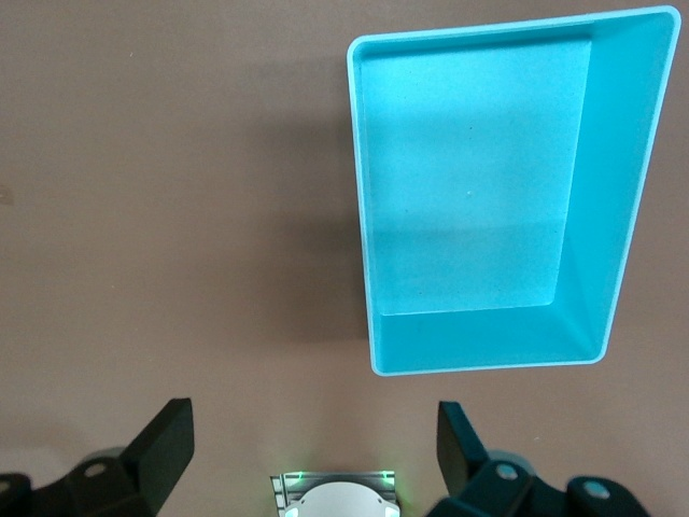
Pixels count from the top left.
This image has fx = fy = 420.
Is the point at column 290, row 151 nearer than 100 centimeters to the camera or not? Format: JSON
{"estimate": true}
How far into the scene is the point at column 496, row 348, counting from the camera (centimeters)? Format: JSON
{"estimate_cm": 45.1}
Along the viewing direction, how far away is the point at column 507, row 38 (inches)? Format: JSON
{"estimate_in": 14.7}
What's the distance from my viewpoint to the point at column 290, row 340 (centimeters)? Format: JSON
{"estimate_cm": 54.4}
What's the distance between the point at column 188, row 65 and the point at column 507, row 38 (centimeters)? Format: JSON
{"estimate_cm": 30.3}
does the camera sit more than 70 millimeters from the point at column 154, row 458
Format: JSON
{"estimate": true}
